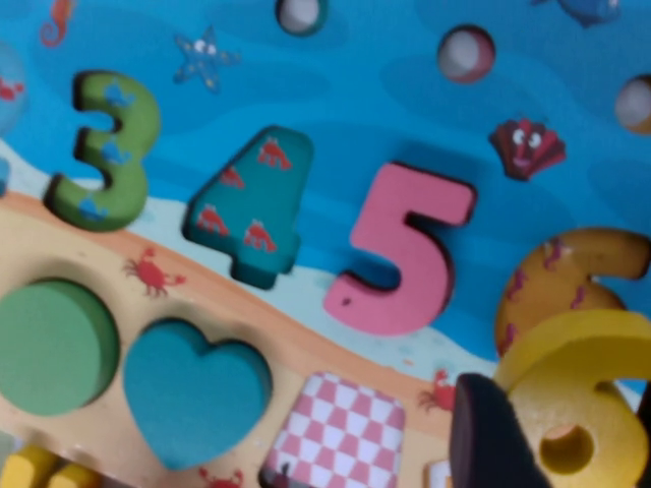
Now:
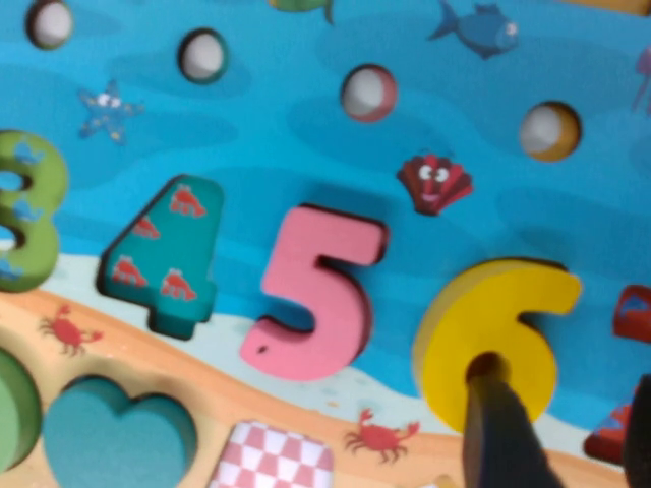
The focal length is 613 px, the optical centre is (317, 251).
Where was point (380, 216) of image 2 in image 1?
[470, 178]
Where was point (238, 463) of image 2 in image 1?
[308, 414]
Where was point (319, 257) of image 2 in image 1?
[409, 214]
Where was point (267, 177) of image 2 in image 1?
[358, 133]
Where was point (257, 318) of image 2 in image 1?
[339, 273]
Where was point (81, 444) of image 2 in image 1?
[160, 384]
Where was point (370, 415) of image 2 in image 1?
[446, 375]
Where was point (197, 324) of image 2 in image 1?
[279, 275]
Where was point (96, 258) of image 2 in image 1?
[183, 204]
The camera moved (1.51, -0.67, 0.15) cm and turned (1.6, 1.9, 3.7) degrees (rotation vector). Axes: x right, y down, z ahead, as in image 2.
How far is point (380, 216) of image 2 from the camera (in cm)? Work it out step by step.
Same point in image 1: (470, 178)
Lens distortion: small
Corrected for the turn = (470, 178) rotated by (-1.6, -1.9, -3.7) degrees = (444, 187)
Shift in x = 444 - 380 = 64 px
Pixels from centre = 444 - 317 = 127 px
Depth = (focal length * move right - pixels from centre * move ahead) / shift = (613 * 1.51 - 127 * 0.15) / 64 = (925.63 - 19.05) / 64 = 906.58 / 64 = 14.2 cm
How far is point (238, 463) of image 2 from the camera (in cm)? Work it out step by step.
Same point in image 1: (308, 414)
Lens distortion: small
Corrected for the turn = (308, 414) rotated by (-1.6, -1.9, -3.7) degrees = (299, 433)
Shift in x = 299 - 238 = 61 px
Pixels from centre = 299 - 317 = -18 px
Depth = (focal length * move right - pixels from centre * move ahead) / shift = (613 * 1.51 - (-18) * 0.15) / 61 = (925.63 - (-2.7)) / 61 = 928.33 / 61 = 15.2 cm
